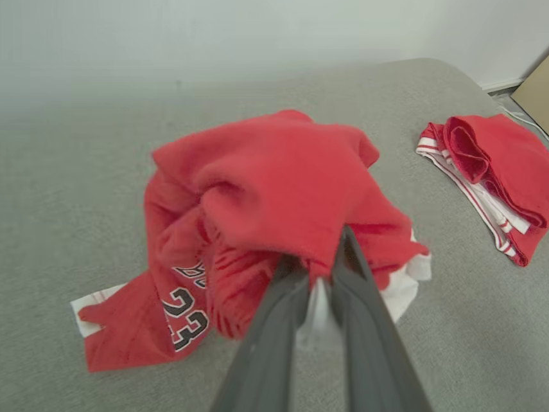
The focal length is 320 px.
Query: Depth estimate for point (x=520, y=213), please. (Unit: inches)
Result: about 12.1 inches
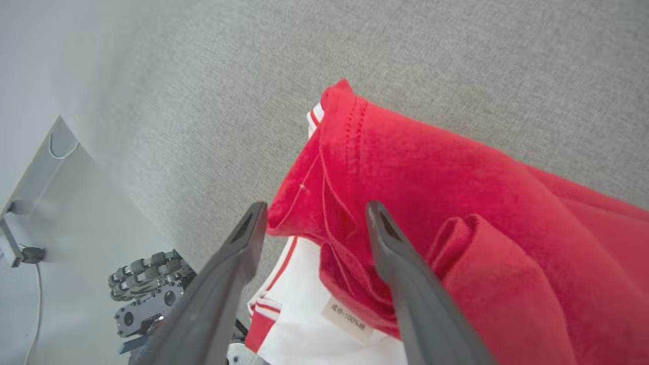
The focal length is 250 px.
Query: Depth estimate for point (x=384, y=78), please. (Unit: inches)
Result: about 6.0 inches
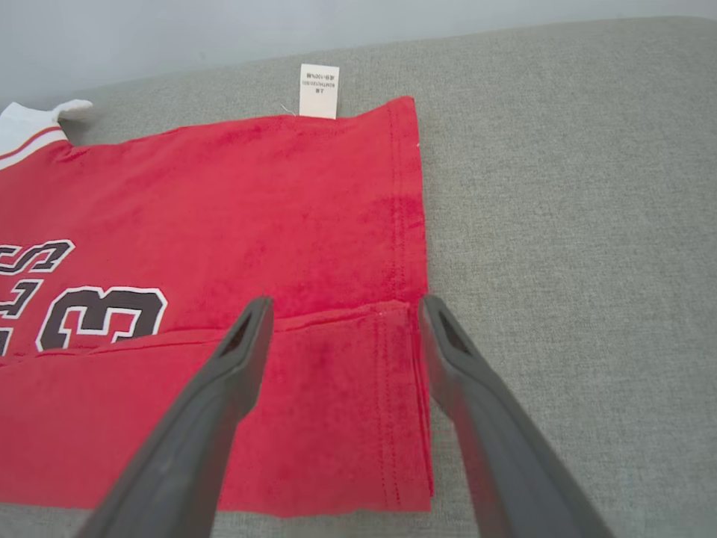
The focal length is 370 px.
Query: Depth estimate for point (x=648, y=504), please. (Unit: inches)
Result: about 5.7 inches
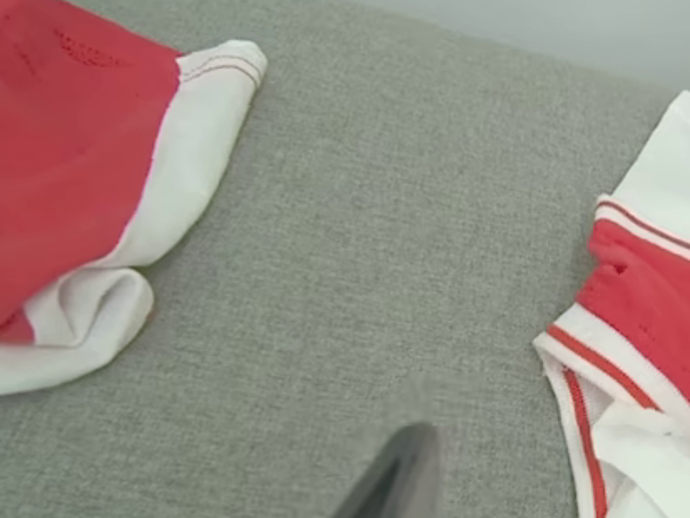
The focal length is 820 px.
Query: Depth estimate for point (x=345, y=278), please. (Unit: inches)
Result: about 9.7 inches
